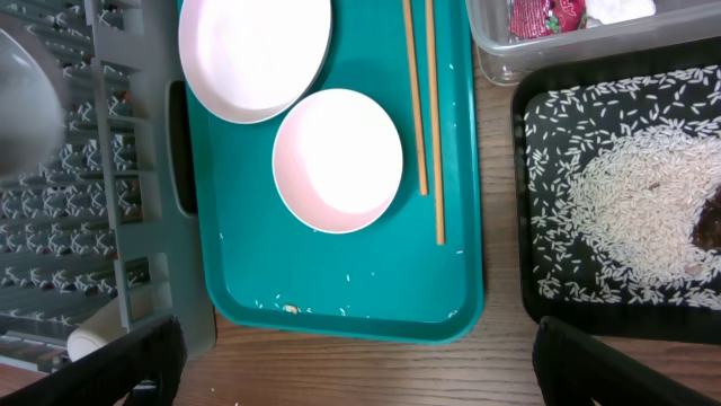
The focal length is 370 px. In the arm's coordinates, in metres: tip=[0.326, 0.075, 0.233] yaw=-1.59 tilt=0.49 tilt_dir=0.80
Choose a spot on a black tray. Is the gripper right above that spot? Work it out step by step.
Black tray: pixel (674, 323)
Spot straight below the gripper: (459, 217)
Error right in the picture ≈ 0.153 m
Error up in the picture ≈ -0.066 m
Picture right, in the arm's axes = (cos(yaw), sin(yaw)) = (cos(-1.59), sin(-1.59)) = (-0.019, -1.000)
Picture up, in the arm's axes = (-sin(yaw), cos(yaw)) = (1.000, -0.019)
Move = error right × picture right + error up × picture up = 0.153 × (-0.019, -1.000) + (-0.066) × (1.000, -0.019) = (-0.069, -0.152) m
Target = tip + move = (0.326, 0.075) + (-0.069, -0.152) = (0.257, -0.077) m
Length of the move = √((-0.069)² + (-0.152)²) = 0.167 m
Lined up (within 0.02 m)? 0.167 ≥ 0.02, so no
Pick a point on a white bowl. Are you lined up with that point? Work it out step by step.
White bowl: pixel (254, 43)
Spot straight below the gripper: (459, 217)
Error right in the picture ≈ -0.211 m
Error up in the picture ≈ 0.170 m
Picture right, in the arm's axes = (cos(yaw), sin(yaw)) = (cos(-1.59), sin(-1.59)) = (-0.019, -1.000)
Picture up, in the arm's axes = (-sin(yaw), cos(yaw)) = (1.000, -0.019)
Move = error right × picture right + error up × picture up = -0.211 × (-0.019, -1.000) + 0.170 × (1.000, -0.019) = (0.174, 0.208) m
Target = tip + move = (0.326, 0.075) + (0.174, 0.208) = (0.500, 0.283) m
Length of the move = √(0.174² + 0.208²) = 0.271 m
Lined up (within 0.02 m)? 0.271 ≥ 0.02, so no
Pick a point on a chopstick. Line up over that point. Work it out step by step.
Chopstick: pixel (419, 117)
Spot straight below the gripper: (459, 217)
Error right in the picture ≈ -0.036 m
Error up in the picture ≈ 0.085 m
Picture right, in the arm's axes = (cos(yaw), sin(yaw)) = (cos(-1.59), sin(-1.59)) = (-0.019, -1.000)
Picture up, in the arm's axes = (-sin(yaw), cos(yaw)) = (1.000, -0.019)
Move = error right × picture right + error up × picture up = -0.036 × (-0.019, -1.000) + 0.085 × (1.000, -0.019) = (0.086, 0.034) m
Target = tip + move = (0.326, 0.075) + (0.086, 0.034) = (0.412, 0.109) m
Length of the move = √(0.086² + 0.034²) = 0.092 m
Lined up to begin with (within 0.02 m)? 0.092 ≥ 0.02, so no
